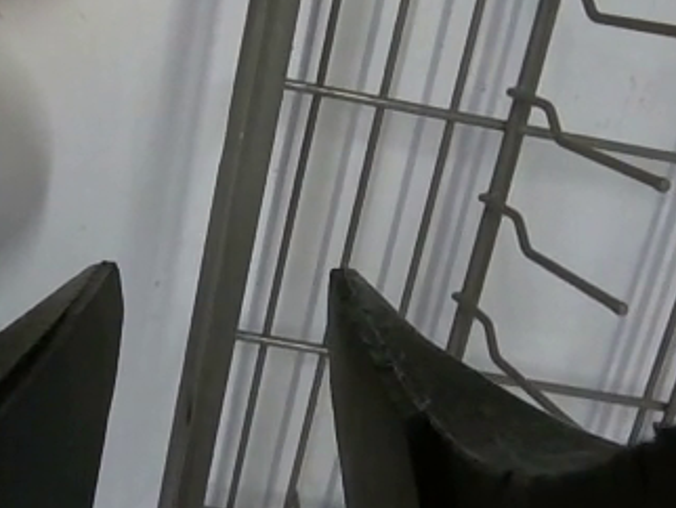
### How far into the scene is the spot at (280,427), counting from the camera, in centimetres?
40.4 centimetres

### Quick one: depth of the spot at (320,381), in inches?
15.5 inches

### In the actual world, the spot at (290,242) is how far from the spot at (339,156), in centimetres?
4.5 centimetres

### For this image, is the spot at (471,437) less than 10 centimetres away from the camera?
yes

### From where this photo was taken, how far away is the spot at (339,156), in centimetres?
36.3 centimetres

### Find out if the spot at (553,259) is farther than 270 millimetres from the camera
yes

